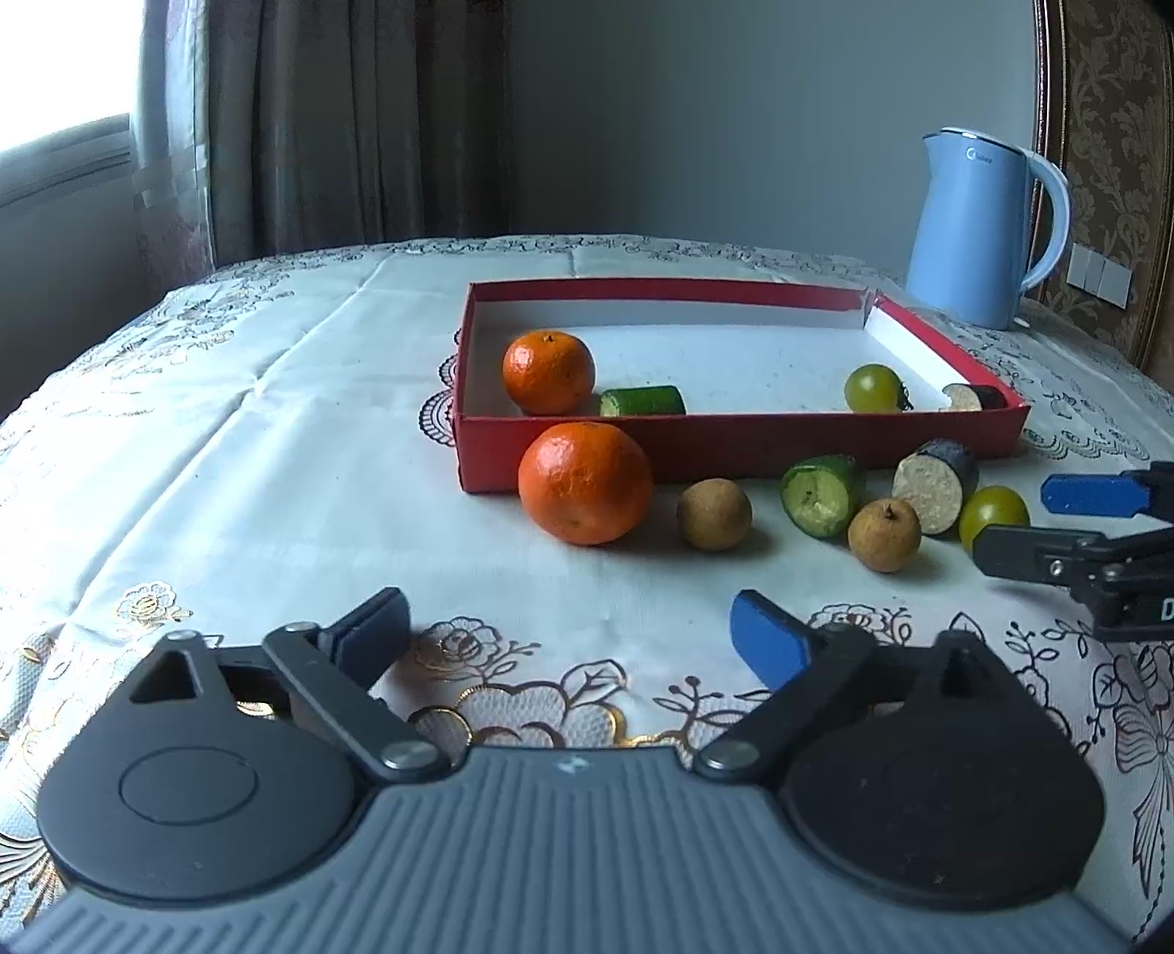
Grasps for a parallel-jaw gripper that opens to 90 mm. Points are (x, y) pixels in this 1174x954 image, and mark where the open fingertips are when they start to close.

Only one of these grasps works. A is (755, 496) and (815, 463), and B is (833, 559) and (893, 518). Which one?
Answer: B

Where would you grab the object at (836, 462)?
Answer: [[751, 494], [936, 558]]

